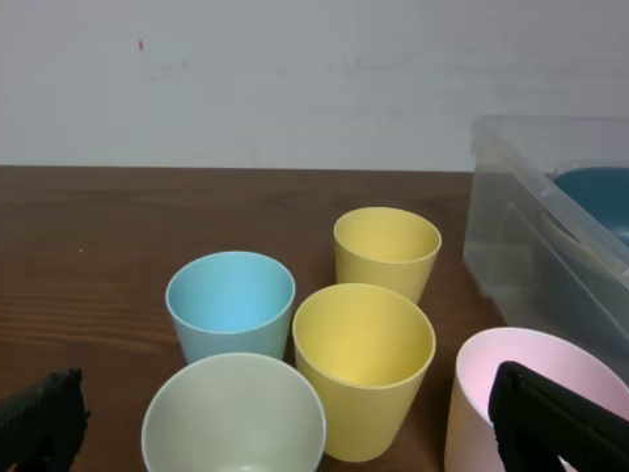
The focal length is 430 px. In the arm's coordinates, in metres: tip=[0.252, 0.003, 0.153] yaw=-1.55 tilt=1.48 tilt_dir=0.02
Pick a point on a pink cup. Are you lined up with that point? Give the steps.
Pink cup: at (548, 354)
Going straight down, the gripper lands: below the image
Error right in the image ≈ 0.145 m
Error up in the image ≈ 0.093 m
Image right, in the arm's axes = (cos(yaw), sin(yaw)) = (cos(-1.55), sin(-1.55)) = (0.021, -1.000)
Image up, in the arm's axes = (-sin(yaw), cos(yaw)) = (1.000, 0.021)
Move = error right × image right + error up × image up = 0.145 × (0.021, -1.000) + 0.093 × (1.000, 0.021) = (0.096, -0.143) m
Target = tip + move = (0.252, 0.003) + (0.096, -0.143) = (0.348, -0.140) m
Distance to move = √(0.096² + (-0.143)²) = 0.172 m
Lined up (within 0.02 m)? 0.172 ≥ 0.02, so no
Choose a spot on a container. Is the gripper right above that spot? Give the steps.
Container: at (571, 287)
Going straight down, the gripper lands: below the image
Error right in the image ≈ 0.173 m
Error up in the image ≈ 0.129 m
Image right, in the arm's axes = (cos(yaw), sin(yaw)) = (cos(-1.55), sin(-1.55)) = (0.021, -1.000)
Image up, in the arm's axes = (-sin(yaw), cos(yaw)) = (1.000, 0.021)
Move = error right × image right + error up × image up = 0.173 × (0.021, -1.000) + 0.129 × (1.000, 0.021) = (0.133, -0.170) m
Target = tip + move = (0.252, 0.003) + (0.133, -0.170) = (0.385, -0.167) m
Distance to move = √(0.133² + (-0.170)²) = 0.216 m
Lined up (within 0.02 m)? 0.216 ≥ 0.02, so no
